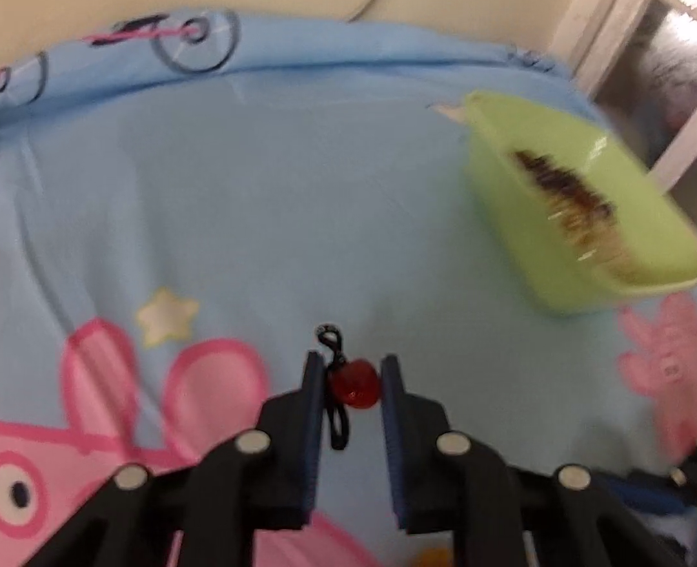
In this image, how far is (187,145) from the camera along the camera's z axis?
0.215 meters

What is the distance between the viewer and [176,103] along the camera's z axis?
237 millimetres

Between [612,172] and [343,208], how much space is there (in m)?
0.242

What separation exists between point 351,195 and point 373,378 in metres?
0.130

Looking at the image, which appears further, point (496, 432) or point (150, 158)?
point (150, 158)

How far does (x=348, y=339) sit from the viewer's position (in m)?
0.168

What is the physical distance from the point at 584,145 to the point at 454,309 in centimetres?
21.8

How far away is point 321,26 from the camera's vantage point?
293 mm

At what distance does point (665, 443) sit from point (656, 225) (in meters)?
0.167

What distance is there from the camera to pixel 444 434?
7.9 centimetres

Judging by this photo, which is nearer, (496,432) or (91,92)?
(496,432)

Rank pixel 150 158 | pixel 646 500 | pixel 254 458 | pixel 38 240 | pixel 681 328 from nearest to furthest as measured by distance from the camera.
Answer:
pixel 254 458 < pixel 646 500 < pixel 38 240 < pixel 150 158 < pixel 681 328

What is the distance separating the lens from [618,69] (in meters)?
0.461

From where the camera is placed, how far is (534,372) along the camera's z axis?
18.0 centimetres

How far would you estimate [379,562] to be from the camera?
0.117 m

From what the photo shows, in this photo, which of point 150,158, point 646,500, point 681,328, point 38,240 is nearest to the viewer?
point 646,500

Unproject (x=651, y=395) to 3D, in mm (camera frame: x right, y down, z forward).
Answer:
(190, 71, 189)

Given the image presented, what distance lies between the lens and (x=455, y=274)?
0.672 feet

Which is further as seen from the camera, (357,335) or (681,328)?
(681,328)

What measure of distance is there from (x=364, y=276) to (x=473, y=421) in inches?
3.29

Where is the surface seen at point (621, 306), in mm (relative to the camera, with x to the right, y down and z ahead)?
(186, 16, 225)

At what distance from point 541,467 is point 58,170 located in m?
0.298

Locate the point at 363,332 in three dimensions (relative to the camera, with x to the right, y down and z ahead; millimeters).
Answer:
(6, 21, 171)
